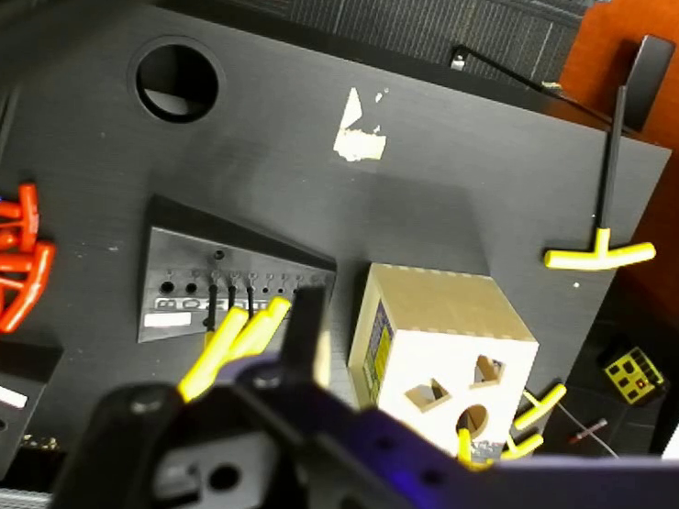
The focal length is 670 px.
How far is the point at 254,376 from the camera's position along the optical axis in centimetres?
11.6

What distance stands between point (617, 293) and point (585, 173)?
65.8cm

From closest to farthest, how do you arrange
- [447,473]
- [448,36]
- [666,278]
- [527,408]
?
[447,473], [527,408], [448,36], [666,278]

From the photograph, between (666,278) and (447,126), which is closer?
(447,126)

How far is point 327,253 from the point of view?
2.367 ft

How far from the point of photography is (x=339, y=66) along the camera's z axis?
63.5 centimetres

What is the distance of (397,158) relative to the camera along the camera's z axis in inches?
26.93

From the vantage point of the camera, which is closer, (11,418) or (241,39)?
(241,39)

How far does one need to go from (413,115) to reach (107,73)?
0.287 meters

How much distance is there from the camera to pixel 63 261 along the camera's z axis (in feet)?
2.249

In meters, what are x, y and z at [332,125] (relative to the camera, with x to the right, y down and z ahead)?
(-0.006, -0.127, 0.659)

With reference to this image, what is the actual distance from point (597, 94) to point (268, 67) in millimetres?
1079

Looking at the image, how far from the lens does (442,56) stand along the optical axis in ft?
4.553

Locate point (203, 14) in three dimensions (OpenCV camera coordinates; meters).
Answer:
(-0.122, -0.216, 0.608)

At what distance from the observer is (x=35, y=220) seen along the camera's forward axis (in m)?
0.651

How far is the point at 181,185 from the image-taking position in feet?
2.190

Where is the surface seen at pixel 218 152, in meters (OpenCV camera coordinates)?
(-0.116, -0.099, 0.658)

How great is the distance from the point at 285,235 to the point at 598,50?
3.416 ft

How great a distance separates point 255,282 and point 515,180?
295 millimetres

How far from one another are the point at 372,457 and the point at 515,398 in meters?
0.608

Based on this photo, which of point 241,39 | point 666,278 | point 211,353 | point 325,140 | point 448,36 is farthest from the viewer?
point 666,278

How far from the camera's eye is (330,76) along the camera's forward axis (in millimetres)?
638

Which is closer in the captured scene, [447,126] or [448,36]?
[447,126]
